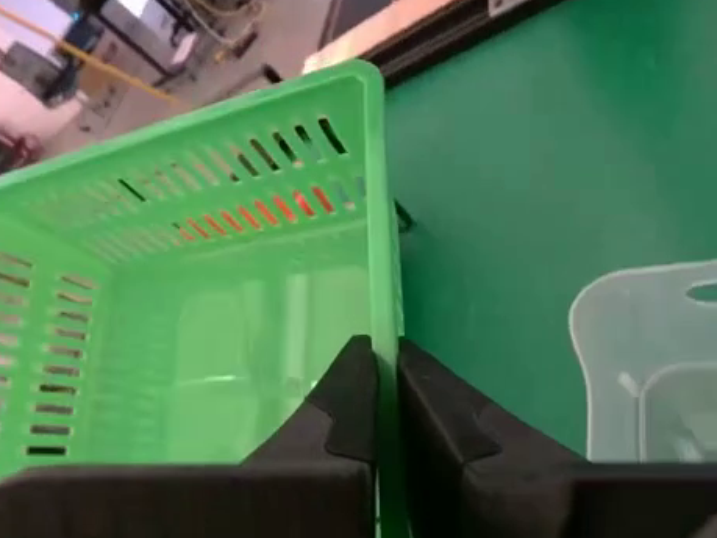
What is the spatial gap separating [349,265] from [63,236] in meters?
0.13

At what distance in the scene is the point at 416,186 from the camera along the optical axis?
45.1 centimetres

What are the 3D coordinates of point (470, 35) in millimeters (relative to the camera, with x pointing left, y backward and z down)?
(-108, -496, -226)

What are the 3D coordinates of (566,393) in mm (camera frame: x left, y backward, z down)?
(-114, -283, 69)

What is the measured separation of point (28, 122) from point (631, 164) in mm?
6179

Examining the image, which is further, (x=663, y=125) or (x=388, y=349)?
(x=663, y=125)

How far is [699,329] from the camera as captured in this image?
249 millimetres

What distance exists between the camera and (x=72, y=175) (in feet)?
0.60

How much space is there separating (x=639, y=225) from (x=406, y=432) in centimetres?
27.9

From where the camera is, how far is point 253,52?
362.7 centimetres

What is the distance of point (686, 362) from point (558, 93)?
0.771 feet

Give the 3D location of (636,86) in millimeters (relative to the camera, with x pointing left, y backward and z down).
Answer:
(-192, -359, -126)

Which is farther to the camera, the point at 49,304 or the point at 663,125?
the point at 663,125

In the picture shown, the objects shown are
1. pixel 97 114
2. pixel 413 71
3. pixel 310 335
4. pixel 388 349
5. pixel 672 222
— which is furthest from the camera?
pixel 97 114

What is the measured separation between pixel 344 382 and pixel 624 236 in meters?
0.28

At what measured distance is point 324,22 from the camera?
310.2 cm

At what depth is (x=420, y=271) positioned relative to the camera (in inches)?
15.64

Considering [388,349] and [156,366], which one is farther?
[156,366]

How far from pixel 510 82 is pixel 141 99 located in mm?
4947

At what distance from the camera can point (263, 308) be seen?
0.20 m

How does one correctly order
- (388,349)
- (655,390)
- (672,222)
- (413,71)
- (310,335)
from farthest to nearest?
(413,71) → (672,222) → (655,390) → (310,335) → (388,349)

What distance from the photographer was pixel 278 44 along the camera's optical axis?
134.15 inches

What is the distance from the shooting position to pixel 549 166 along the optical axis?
0.37 meters
